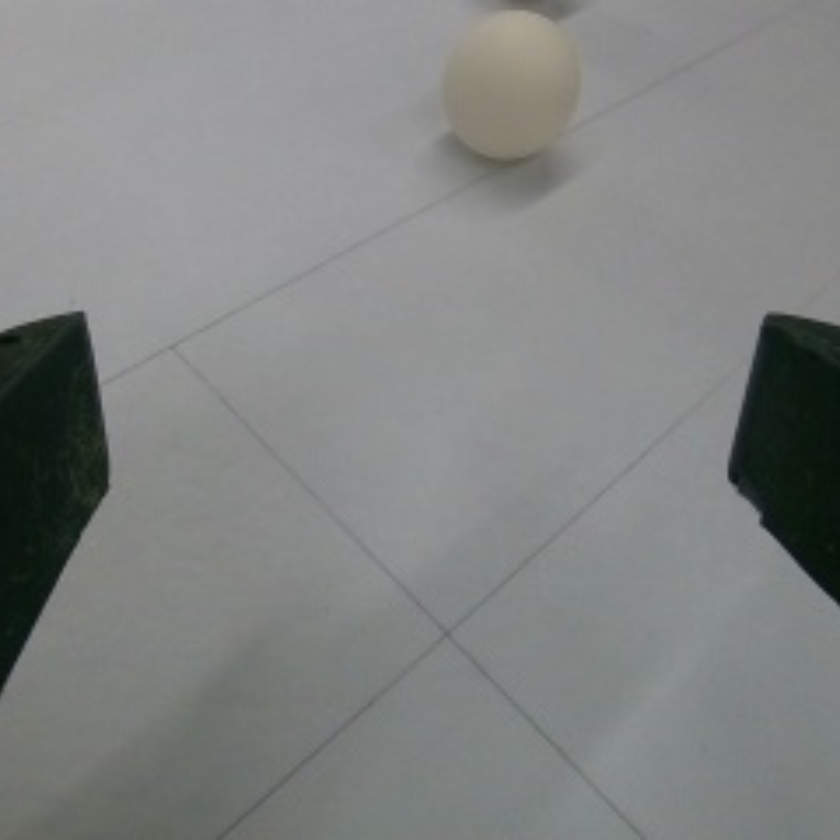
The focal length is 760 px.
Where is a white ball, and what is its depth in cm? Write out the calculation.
Position in the image: (512, 78)
Endpoints: (446, 85), (579, 85)
Size in pixels = 579 − 446 = 133 px
Physical size ≈ 3.7 cm
Depth = focal length × physical size ÷ size in pixels = 760 × 3.7 ÷ 133 = 21.1 cm
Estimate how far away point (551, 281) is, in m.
0.20
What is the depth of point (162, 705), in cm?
13.0
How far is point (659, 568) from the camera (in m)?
0.15
